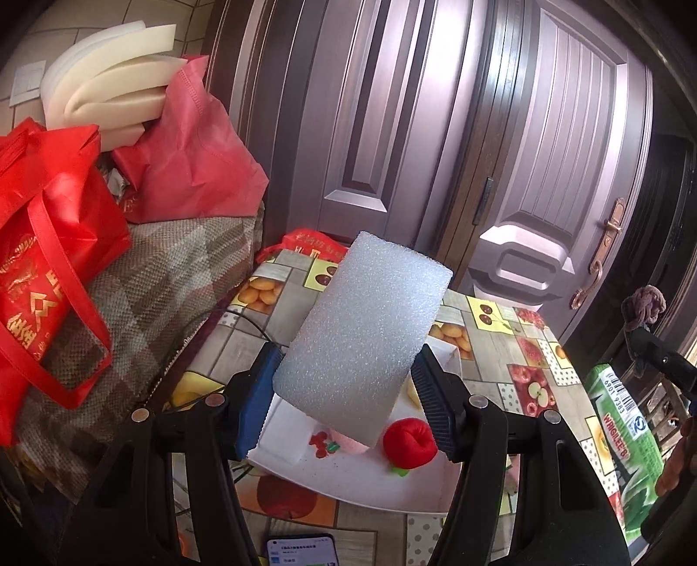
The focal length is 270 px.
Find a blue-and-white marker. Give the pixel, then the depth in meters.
No blue-and-white marker in this image
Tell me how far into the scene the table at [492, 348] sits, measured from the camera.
0.525 m
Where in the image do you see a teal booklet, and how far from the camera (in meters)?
Not visible
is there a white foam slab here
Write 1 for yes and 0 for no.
1
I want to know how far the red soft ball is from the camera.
0.274 m
